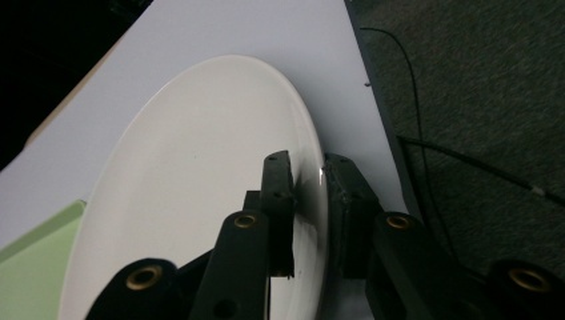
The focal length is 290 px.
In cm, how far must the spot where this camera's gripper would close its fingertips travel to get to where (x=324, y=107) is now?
3.7

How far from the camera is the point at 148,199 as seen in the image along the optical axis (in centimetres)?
19.0

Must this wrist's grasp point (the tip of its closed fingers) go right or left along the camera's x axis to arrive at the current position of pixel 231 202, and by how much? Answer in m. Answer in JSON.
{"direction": "left", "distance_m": 0.033}

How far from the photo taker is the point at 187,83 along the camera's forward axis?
0.183 meters

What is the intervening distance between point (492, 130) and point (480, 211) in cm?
19.7

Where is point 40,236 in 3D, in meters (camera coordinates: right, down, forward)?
(-0.242, 0.077, 0.288)

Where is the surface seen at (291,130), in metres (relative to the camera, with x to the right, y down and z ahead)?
(0.004, -0.011, 0.113)

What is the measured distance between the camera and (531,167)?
614 mm

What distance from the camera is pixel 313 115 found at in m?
0.126

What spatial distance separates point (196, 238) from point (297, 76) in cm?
9.7

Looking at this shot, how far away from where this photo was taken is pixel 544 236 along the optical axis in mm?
567

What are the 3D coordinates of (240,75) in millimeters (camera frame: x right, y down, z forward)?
(-22, -44, 152)

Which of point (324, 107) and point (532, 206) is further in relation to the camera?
point (532, 206)

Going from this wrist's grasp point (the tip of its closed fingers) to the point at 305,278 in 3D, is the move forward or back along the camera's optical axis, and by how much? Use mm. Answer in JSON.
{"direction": "back", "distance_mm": 28}

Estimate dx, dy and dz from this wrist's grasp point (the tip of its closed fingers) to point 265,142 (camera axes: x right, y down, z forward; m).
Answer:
(-0.016, -0.015, 0.020)

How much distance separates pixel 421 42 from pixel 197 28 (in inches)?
32.88

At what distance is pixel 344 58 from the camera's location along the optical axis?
13.2cm

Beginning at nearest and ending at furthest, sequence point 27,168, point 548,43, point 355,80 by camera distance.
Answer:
point 355,80 < point 27,168 < point 548,43

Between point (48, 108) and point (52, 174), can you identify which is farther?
point (48, 108)

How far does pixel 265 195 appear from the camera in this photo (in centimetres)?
7.6

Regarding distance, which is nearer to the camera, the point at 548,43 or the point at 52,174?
the point at 52,174

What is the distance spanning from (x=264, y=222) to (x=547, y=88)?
0.845 metres

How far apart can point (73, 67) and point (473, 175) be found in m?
1.762

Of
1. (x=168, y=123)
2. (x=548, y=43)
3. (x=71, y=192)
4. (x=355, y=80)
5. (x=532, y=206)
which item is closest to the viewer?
(x=355, y=80)

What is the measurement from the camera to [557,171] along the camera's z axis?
586 mm

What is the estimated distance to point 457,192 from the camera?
26.91 inches

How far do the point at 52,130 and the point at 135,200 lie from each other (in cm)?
39.9
